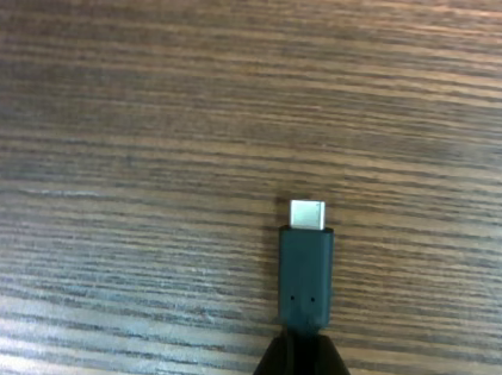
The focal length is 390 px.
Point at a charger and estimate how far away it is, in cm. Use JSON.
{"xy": [307, 280], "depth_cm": 8.8}
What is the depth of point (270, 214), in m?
0.092
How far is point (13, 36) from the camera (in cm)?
8.6
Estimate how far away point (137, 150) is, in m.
0.090
